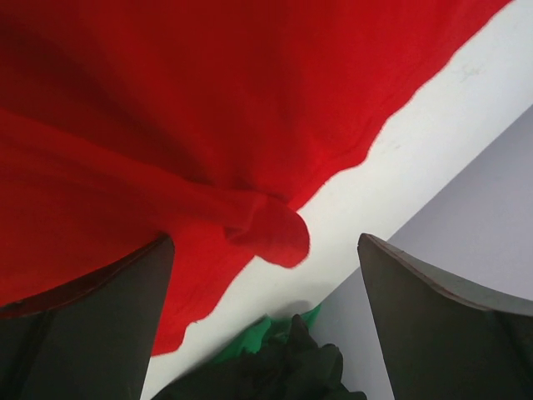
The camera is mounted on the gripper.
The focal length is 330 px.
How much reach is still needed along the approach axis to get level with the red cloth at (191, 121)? 1.5 cm.
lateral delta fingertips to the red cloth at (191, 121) Left: 2.6 cm.
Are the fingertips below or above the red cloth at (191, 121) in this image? Below.
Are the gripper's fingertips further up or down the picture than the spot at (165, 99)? Down.
